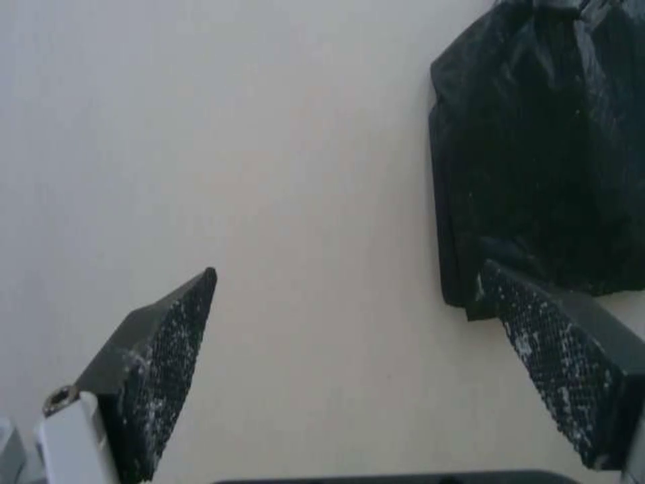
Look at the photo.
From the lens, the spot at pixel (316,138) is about 0.49 m away.
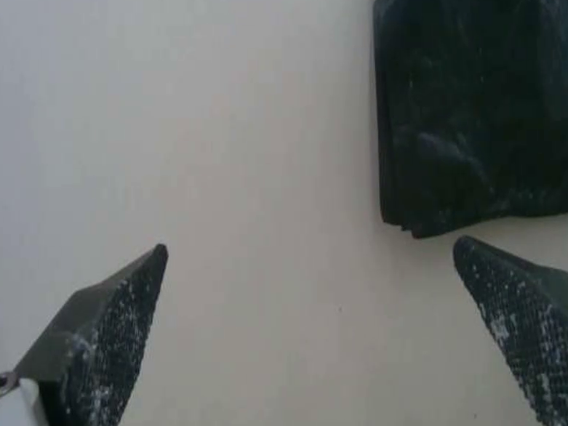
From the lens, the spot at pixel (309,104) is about 0.46 m away.
